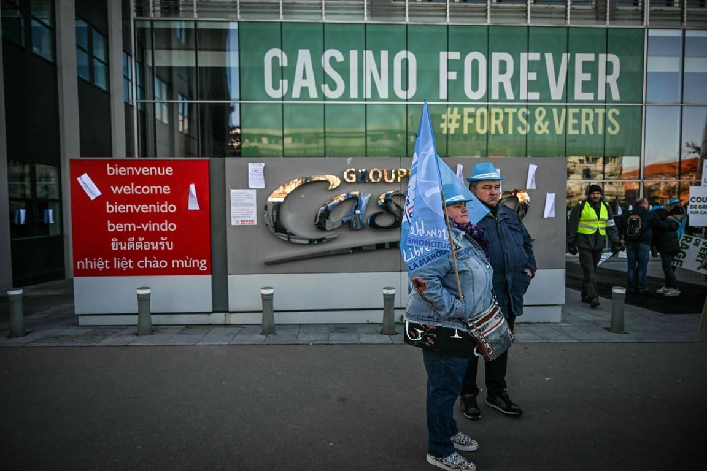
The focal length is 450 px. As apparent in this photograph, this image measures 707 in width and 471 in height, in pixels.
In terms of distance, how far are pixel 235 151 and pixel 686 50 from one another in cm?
1840

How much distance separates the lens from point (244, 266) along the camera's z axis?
7172mm

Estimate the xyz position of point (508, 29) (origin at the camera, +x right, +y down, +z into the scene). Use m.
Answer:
(6.01, -8.01, 17.64)

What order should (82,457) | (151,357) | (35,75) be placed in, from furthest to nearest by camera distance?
1. (35,75)
2. (151,357)
3. (82,457)

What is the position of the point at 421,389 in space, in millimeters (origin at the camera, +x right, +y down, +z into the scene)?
(710, 1609, 4758)

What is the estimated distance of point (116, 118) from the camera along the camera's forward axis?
16.1 metres

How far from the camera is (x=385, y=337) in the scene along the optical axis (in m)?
6.57

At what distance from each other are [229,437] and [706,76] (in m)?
22.6

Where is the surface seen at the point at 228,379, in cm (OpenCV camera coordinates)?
(-137, 159, 499)

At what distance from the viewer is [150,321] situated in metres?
6.75

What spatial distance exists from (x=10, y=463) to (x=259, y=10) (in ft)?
56.3

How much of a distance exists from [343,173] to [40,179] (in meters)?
9.89

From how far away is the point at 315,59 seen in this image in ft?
56.7

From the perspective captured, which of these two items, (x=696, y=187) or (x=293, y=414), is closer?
(x=293, y=414)

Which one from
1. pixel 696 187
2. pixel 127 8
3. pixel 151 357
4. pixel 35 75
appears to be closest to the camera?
pixel 151 357

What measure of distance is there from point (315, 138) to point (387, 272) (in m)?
11.3

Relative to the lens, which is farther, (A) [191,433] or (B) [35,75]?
(B) [35,75]

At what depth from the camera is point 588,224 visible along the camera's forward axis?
8438 millimetres

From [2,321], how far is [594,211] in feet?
34.7

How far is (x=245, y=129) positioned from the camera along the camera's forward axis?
57.3 feet

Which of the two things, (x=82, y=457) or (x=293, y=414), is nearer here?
(x=82, y=457)

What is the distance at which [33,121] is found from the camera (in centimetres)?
1204

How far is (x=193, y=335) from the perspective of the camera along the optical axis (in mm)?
6684
